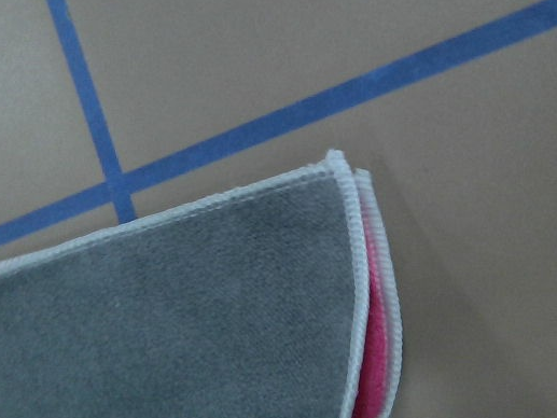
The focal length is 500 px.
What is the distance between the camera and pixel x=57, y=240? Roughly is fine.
10 inches
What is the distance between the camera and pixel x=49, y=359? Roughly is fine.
9 inches
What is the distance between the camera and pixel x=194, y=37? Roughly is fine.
8 inches
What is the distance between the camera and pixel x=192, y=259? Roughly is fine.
8 inches
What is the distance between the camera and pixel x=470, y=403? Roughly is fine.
7 inches
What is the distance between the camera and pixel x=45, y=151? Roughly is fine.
10 inches
